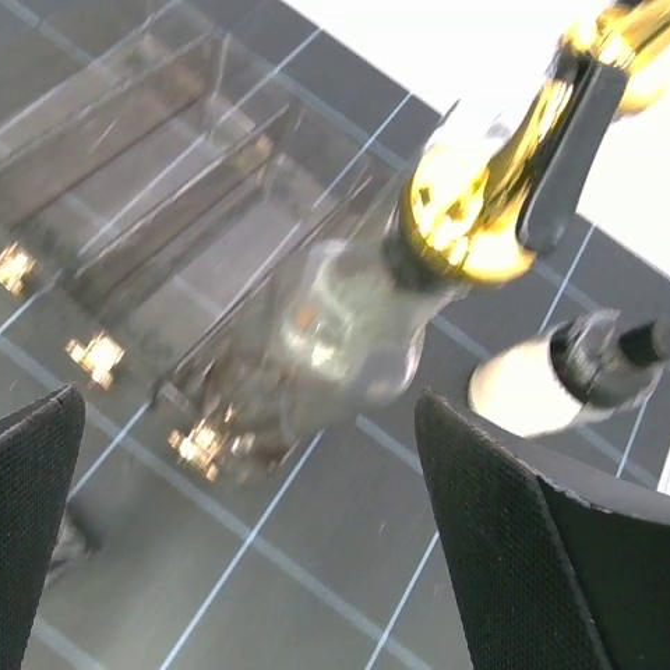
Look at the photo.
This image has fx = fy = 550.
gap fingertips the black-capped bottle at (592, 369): 25cm
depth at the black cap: 29cm
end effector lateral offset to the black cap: Right by 21cm
